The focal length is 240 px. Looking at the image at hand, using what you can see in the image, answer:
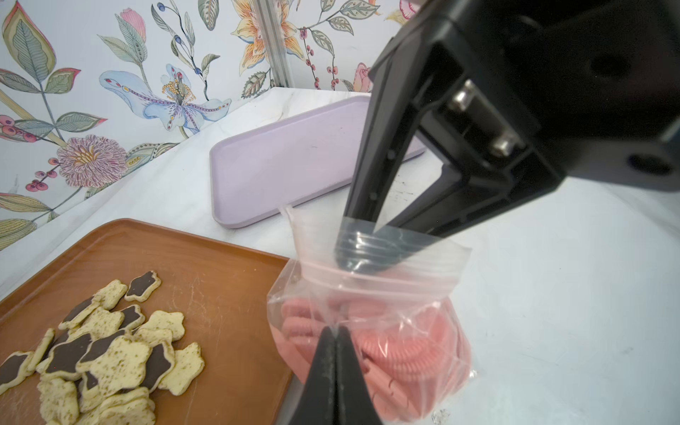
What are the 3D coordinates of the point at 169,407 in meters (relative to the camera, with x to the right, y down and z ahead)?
(-0.113, 0.127, 0.162)

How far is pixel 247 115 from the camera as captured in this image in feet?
1.708

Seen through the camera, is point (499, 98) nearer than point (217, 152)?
Yes

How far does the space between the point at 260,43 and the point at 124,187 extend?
465mm

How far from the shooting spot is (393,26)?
1.602 feet

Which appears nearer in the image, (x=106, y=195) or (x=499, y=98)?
(x=499, y=98)

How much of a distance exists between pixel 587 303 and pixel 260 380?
0.790 ft

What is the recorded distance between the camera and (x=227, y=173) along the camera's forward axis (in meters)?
0.357

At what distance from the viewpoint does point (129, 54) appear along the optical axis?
16.11 inches

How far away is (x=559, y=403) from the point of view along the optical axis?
140 millimetres

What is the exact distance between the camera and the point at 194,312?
0.208 meters

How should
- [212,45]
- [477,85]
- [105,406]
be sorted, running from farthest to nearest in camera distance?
[212,45] → [105,406] → [477,85]

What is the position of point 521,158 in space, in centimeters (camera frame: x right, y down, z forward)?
(5.5, -1.3, 7.0)

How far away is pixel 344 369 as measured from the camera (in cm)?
7.1

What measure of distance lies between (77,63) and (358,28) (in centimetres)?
50.0

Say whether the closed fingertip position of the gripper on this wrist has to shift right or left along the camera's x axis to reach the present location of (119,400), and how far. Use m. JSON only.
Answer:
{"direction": "left", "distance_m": 0.133}

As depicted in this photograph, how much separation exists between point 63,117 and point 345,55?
20.94 inches

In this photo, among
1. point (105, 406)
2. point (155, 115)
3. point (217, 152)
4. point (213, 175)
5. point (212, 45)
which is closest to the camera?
point (105, 406)

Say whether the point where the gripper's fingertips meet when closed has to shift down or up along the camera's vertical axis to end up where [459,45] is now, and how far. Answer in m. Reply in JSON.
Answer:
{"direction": "up", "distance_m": 0.088}

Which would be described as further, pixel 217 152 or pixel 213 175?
pixel 217 152

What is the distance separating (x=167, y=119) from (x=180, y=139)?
0.043 meters

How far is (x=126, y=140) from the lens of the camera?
43.1 centimetres

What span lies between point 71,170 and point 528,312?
61.3cm

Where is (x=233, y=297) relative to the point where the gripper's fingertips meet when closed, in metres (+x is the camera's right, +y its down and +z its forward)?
(-0.092, 0.025, 0.117)

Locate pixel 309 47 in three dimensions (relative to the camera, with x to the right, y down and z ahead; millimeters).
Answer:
(-69, -383, 612)

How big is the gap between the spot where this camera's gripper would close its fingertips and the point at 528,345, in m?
0.150

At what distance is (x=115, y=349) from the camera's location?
15.2 cm
